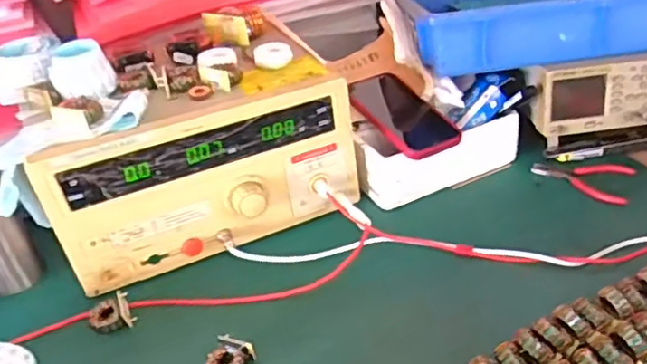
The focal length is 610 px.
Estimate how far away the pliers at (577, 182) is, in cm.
78.0
